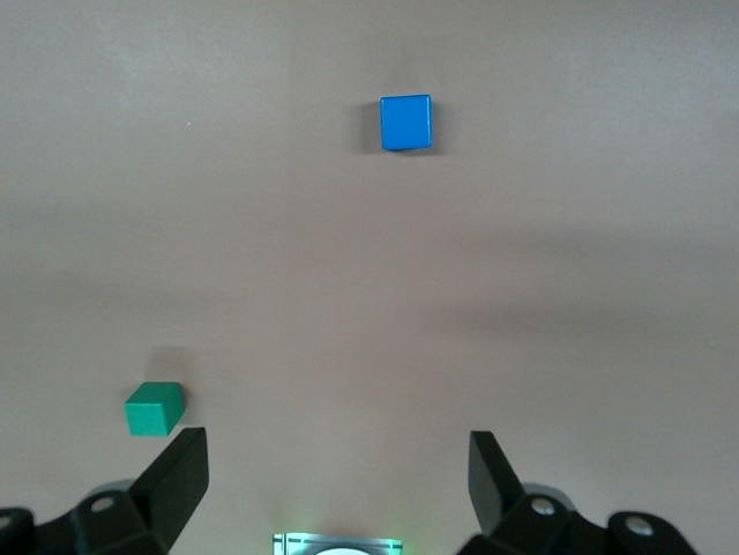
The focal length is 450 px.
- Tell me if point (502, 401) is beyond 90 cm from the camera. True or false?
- false
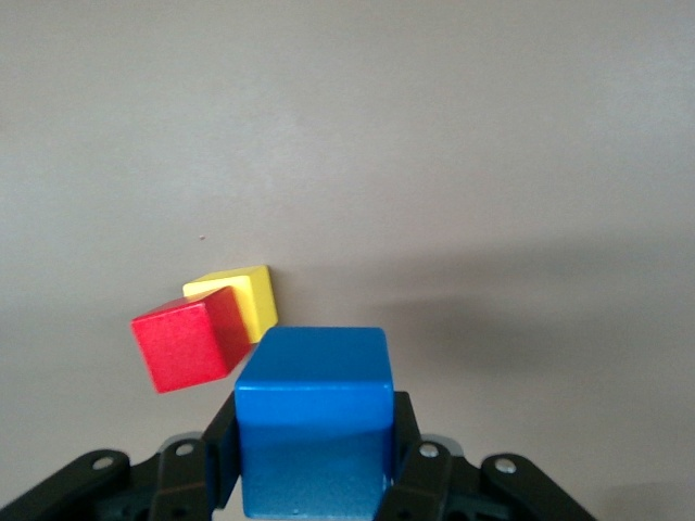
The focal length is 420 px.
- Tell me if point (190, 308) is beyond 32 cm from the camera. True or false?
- false
